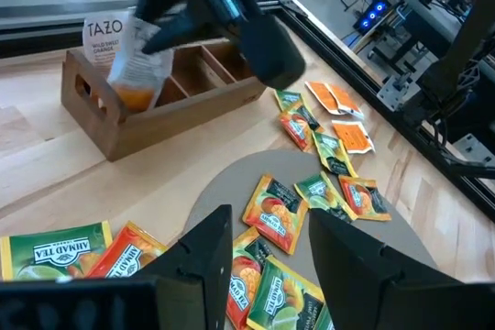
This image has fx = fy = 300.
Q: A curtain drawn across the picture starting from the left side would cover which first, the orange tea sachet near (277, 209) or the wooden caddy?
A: The wooden caddy
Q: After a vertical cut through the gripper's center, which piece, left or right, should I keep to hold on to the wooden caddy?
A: Left
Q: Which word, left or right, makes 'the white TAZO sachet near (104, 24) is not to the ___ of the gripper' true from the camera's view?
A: Right
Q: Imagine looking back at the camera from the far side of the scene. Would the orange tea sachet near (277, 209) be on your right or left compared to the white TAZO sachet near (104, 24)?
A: Left
